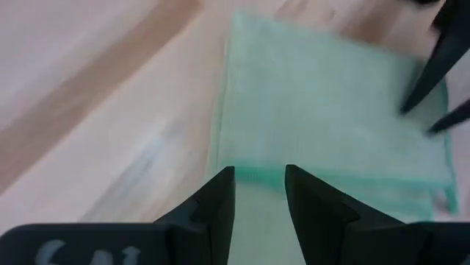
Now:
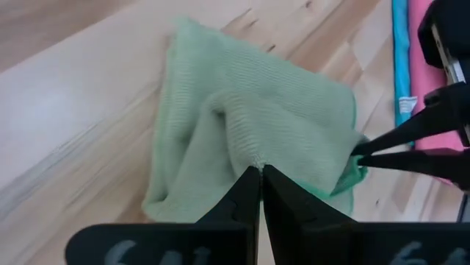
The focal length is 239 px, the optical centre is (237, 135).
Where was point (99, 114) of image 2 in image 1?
[190, 97]
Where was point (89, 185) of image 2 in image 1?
[191, 152]
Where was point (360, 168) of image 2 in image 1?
moved
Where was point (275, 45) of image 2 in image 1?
[334, 10]
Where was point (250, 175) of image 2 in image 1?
on the gripper
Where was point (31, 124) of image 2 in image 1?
[147, 110]
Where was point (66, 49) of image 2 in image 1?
[162, 54]
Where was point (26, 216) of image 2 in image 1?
[152, 175]
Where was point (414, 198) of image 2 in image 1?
out of view
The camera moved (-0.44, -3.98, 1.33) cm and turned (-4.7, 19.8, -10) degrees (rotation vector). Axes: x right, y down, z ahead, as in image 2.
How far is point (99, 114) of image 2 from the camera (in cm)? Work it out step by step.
In image 1: (190, 97)
Lens distortion: small
Without the rotation = (190, 97) rotated by (4.7, -19.8, 10) degrees = (103, 53)
Parallax in y = 53 - 114 = -61 px
Pixels from centre = 53 - 135 = -82 px
Depth = (focal length * move down - pixels from centre * move ahead) / parallax = (239 * (-3.98) - (-82) * 1.33) / (-61) = (-951.22 - (-109.06)) / (-61) = -842.16 / (-61) = 13.8 cm
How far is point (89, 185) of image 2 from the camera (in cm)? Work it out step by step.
In image 1: (191, 152)
Lens distortion: small
Without the rotation = (191, 152) rotated by (4.7, -19.8, 10) degrees = (95, 116)
Parallax in y = 116 - 185 = -69 px
Pixels from centre = 116 - 135 = -19 px
Depth = (focal length * move down - pixels from centre * move ahead) / parallax = (239 * (-3.98) - (-19) * 1.33) / (-69) = (-951.22 - (-25.27)) / (-69) = -925.95 / (-69) = 13.4 cm
